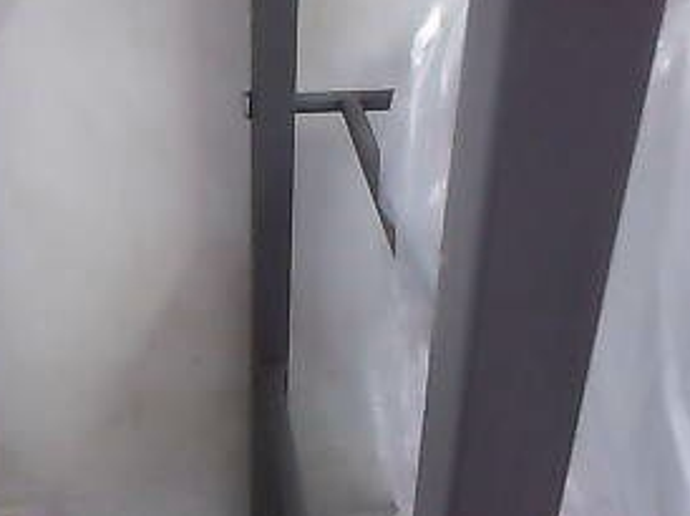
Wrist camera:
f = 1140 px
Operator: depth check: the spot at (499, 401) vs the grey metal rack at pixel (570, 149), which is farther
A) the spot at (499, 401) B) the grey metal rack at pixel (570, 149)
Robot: A) the spot at (499, 401)
